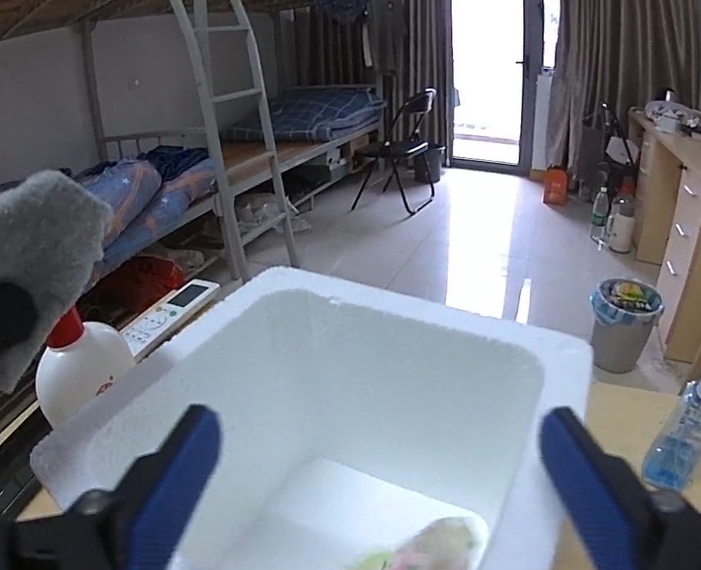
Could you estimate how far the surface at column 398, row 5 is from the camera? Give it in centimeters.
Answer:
291.1
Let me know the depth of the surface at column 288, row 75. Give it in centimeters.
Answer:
360.7
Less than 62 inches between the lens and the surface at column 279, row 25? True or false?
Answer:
False.
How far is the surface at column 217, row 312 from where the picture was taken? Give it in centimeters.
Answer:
21.2
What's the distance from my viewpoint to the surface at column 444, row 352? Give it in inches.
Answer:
7.8
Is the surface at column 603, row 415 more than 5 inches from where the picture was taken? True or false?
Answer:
True.
